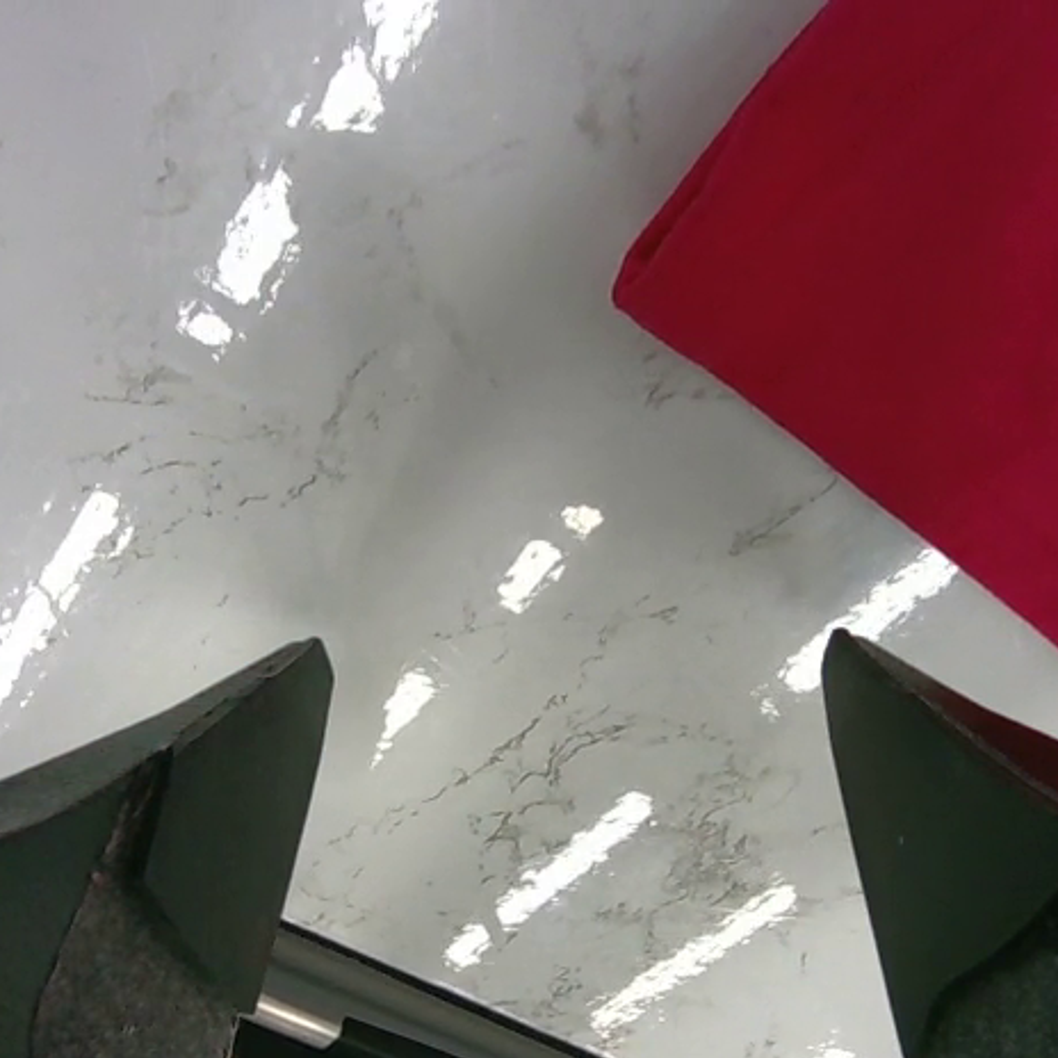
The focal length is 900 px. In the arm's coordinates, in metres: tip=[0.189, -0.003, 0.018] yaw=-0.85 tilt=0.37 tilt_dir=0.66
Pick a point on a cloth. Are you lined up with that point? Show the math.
Cloth: pixel (981, 245)
Where the gripper would land: (569, 621)
Offset right in the picture ≈ 0.059 m
Offset up in the picture ≈ 0.065 m
Picture right, in the arm's axes = (cos(yaw), sin(yaw)) = (cos(-0.85), sin(-0.85)) = (0.660, -0.751)
Picture up, in the arm's axes = (-sin(yaw), cos(yaw)) = (0.751, 0.660)
Move = offset right × picture right + offset up × picture up = 0.059 × (0.660, -0.751) + 0.065 × (0.751, 0.660) = (0.088, -0.001) m
Target = tip + move = (0.189, -0.003) + (0.088, -0.001) = (0.277, -0.004) m
Distance to move = √(0.088² + (-0.001)²) = 0.088 m
Lined up (within 0.02 m)? 0.088 ≥ 0.02, so no
